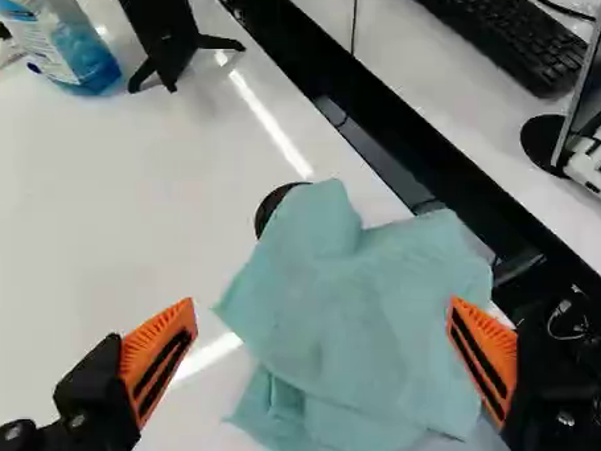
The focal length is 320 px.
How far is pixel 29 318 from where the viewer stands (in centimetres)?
28.0

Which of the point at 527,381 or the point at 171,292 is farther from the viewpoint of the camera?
the point at 171,292

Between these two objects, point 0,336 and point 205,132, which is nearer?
point 0,336

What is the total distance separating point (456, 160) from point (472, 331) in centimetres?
25.1

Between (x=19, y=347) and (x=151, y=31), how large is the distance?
0.29 metres

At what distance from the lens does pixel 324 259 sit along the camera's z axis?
24.6 centimetres

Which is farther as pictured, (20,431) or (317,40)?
(317,40)

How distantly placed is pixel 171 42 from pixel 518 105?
0.39 metres

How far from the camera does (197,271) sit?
292 mm

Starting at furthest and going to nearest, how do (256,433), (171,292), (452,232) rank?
1. (171,292)
2. (452,232)
3. (256,433)

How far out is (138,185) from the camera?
0.34 metres

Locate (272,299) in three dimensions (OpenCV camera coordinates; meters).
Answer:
(-0.021, 0.058, 0.245)

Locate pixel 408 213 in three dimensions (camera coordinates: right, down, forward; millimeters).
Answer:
(108, -12, 308)

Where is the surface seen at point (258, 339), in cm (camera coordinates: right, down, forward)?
(-3.1, 8.6, 23.6)

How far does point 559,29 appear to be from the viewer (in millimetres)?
389

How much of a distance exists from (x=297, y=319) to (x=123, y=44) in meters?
0.45

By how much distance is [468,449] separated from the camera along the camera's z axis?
0.21 metres

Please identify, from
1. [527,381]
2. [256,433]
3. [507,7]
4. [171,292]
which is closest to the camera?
[527,381]

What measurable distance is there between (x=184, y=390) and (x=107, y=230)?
17.1 cm

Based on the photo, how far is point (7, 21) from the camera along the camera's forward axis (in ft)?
1.07

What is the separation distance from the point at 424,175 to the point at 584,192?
0.517 ft

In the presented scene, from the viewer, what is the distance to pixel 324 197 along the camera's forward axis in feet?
0.90

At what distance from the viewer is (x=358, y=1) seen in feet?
1.51
